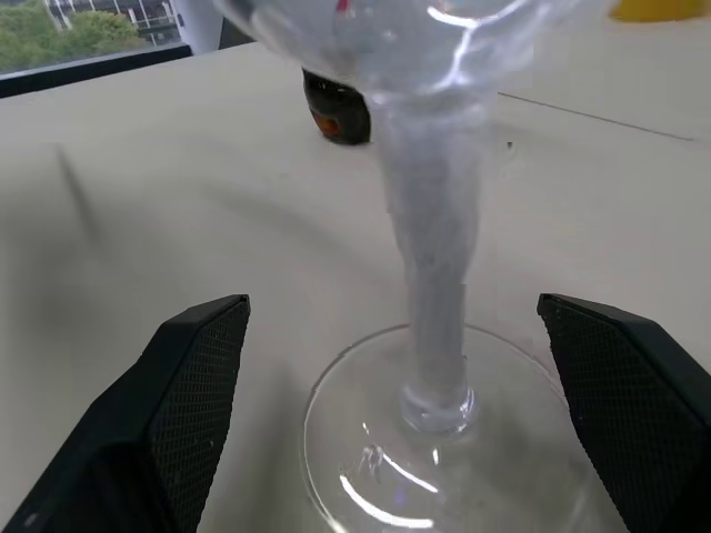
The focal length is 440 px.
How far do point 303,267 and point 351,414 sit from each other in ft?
0.224

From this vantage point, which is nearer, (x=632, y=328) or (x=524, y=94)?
(x=632, y=328)

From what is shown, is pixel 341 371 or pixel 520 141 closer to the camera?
pixel 341 371

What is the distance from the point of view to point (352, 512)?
9.5 centimetres

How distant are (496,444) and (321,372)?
4.9cm

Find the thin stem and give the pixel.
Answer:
(434, 254)

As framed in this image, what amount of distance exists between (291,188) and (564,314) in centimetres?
16.1

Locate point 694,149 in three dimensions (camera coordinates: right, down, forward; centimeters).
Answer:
(16.3, -5.6, 20.4)

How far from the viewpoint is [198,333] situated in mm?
74

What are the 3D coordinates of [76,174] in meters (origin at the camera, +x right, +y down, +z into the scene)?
(-0.178, -0.061, 0.283)

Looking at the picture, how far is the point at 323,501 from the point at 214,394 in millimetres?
39

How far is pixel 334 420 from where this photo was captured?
0.112 meters

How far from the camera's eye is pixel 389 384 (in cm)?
11.6

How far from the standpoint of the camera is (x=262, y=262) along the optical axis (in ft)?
0.569

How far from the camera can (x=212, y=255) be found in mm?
183

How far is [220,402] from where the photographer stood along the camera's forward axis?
81 millimetres

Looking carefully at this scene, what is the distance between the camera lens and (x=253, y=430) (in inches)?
4.43

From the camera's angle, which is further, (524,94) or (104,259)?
(524,94)
